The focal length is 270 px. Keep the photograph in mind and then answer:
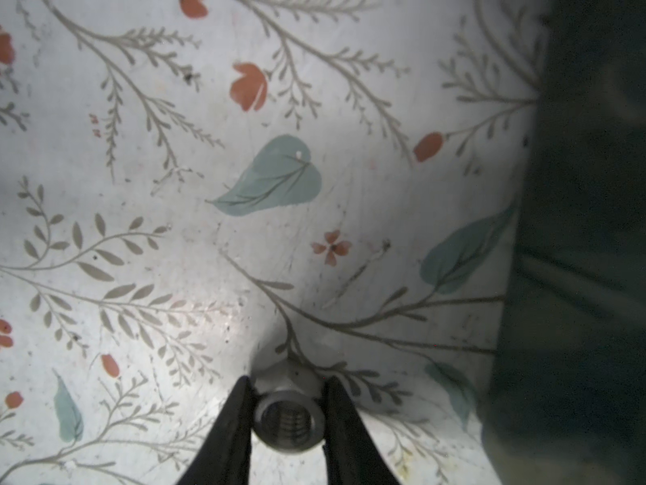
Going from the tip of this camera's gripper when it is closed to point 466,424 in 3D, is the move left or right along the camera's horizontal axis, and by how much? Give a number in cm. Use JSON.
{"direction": "right", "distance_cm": 6.1}

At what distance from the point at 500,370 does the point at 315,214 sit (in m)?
0.07

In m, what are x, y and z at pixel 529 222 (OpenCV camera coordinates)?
(0.054, -0.005, 0.080)

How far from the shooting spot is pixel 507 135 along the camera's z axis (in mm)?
79

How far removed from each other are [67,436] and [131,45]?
14.2cm

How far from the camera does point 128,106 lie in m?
0.07

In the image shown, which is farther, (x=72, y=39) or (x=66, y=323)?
(x=66, y=323)

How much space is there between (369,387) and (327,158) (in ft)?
0.24

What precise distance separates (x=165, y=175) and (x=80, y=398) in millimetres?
93

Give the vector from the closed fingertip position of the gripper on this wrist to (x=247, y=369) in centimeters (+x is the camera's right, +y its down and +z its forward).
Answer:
(-1.4, -0.6, 0.1)

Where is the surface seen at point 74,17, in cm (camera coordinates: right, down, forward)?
(-7.1, -6.0, 6.7)

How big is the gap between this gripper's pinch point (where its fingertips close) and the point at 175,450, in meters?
0.06

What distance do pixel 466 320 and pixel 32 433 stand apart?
175 mm

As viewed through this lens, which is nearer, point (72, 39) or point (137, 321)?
point (72, 39)

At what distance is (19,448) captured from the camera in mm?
103

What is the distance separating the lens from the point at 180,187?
0.08 meters

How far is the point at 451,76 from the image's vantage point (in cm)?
7.5

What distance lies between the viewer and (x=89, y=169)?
0.08 m

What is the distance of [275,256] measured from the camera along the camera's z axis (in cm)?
8.6

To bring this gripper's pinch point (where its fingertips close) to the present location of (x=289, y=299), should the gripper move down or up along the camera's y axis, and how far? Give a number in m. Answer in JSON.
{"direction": "up", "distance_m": 0.031}

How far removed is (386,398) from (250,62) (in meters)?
0.11

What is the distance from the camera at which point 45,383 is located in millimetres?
96

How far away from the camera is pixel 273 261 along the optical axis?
0.282 ft

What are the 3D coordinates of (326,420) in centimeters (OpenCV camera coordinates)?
(0.0, 5.1, 8.6)
